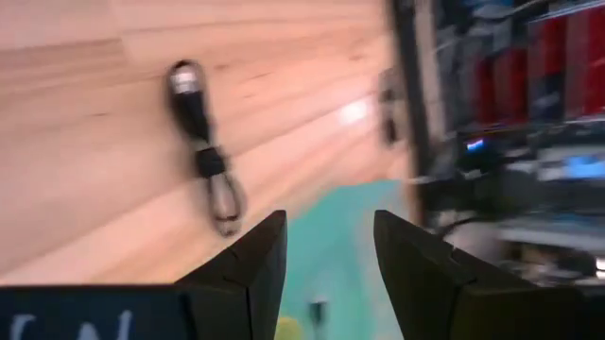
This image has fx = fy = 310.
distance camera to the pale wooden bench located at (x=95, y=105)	16cm
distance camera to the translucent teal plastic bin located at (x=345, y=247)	36cm
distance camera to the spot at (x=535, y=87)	281cm
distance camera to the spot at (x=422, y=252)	7cm
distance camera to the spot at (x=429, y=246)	8cm
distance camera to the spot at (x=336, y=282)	34cm
